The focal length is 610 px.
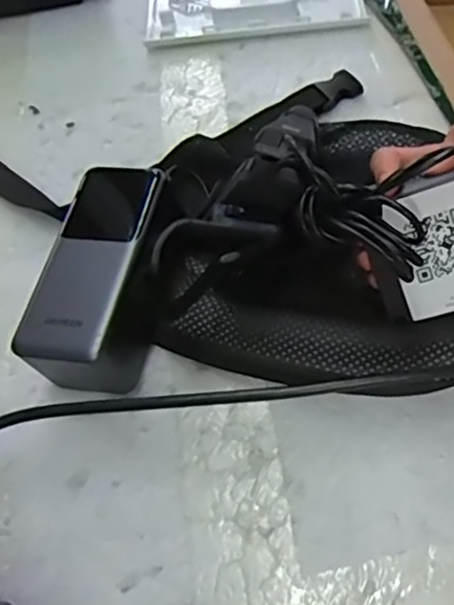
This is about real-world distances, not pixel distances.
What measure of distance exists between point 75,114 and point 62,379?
25.9 cm

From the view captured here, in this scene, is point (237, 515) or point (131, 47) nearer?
point (237, 515)

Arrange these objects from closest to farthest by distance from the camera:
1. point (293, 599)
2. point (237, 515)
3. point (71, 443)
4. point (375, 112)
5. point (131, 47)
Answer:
1. point (293, 599)
2. point (237, 515)
3. point (71, 443)
4. point (375, 112)
5. point (131, 47)

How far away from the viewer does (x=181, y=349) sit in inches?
14.79

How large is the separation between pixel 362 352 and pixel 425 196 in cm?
9.4

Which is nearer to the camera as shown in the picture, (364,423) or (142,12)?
(364,423)

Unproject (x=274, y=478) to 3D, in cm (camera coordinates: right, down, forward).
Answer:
(2.7, 9.5, 32.3)

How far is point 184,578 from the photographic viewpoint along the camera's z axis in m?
0.306

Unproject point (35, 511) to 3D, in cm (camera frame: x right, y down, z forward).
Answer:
(-9.9, 11.3, 34.4)

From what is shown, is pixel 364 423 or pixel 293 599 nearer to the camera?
pixel 293 599

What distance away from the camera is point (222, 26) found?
0.567 m

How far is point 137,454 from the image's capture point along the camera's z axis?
0.351 metres

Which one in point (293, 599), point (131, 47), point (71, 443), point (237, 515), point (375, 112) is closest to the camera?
point (293, 599)

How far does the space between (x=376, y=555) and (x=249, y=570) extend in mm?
63

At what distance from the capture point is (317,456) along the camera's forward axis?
12.78 inches

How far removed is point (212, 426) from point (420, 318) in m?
0.133

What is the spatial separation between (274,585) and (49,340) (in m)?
0.172

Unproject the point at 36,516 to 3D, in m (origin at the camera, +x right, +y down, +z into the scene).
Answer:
(-0.098, 0.115, 0.343)

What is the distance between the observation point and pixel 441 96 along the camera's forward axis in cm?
49.2

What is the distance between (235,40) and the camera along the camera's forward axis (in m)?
0.565

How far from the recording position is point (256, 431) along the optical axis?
13.41 inches

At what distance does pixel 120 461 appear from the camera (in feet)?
1.152

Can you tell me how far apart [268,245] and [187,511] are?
5.80 inches
